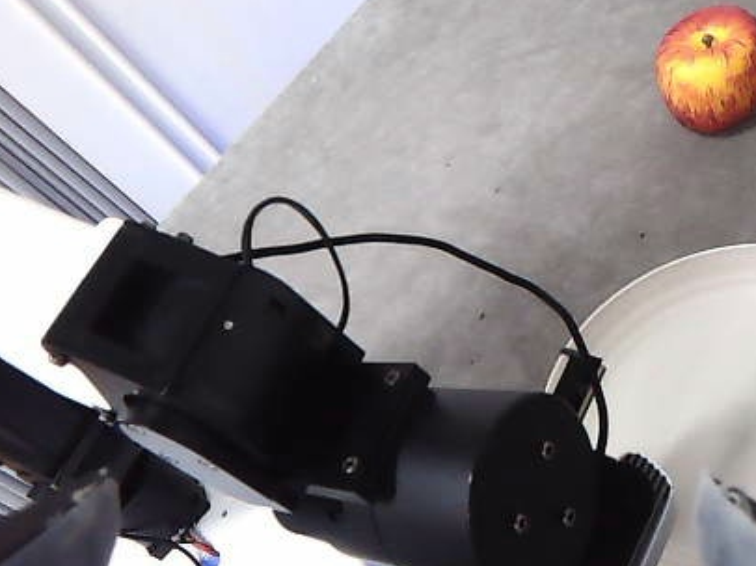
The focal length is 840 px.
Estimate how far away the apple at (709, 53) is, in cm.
53.3
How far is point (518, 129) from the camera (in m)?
0.680
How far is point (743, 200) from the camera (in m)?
0.519
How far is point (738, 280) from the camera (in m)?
0.486
